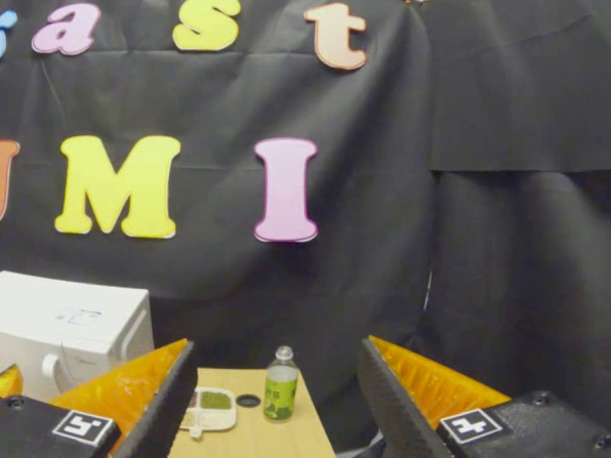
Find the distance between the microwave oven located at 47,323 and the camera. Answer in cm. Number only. 41
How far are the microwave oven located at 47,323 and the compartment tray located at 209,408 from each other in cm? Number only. 37
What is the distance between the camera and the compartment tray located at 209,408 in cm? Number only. 56
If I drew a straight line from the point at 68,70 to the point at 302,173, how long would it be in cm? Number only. 79
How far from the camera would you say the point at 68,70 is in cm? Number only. 66
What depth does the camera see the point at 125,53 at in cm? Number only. 73
